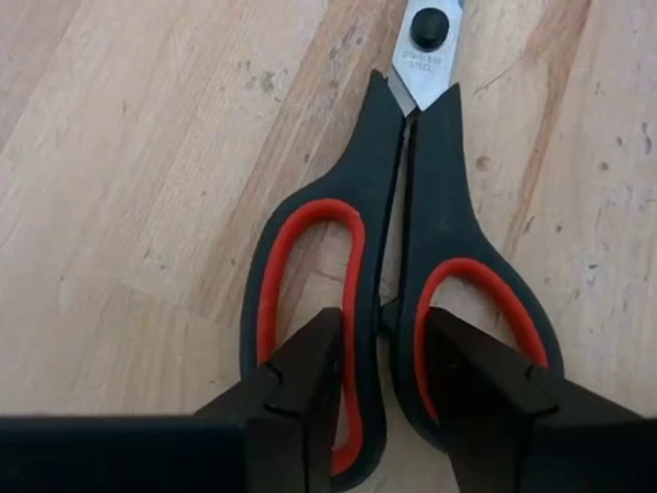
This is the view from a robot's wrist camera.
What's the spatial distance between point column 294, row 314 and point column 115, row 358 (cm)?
4.0
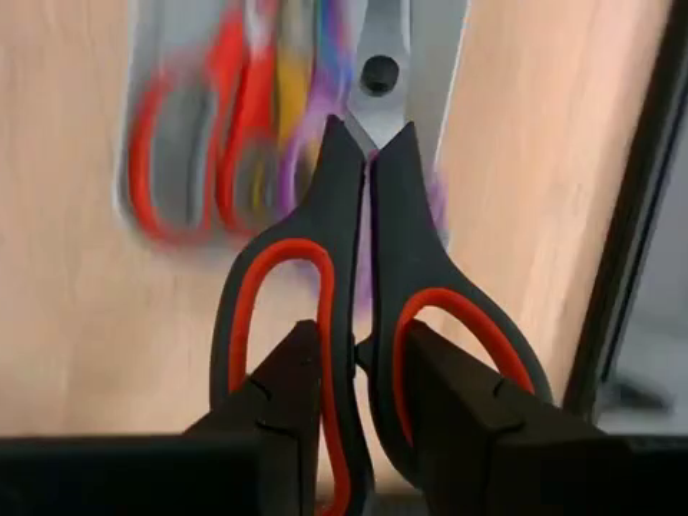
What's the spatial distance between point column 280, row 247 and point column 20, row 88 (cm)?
17.8
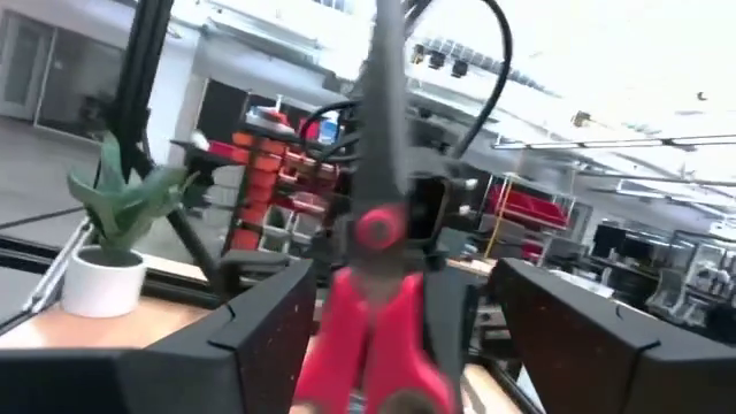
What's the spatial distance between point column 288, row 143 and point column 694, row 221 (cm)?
542.7
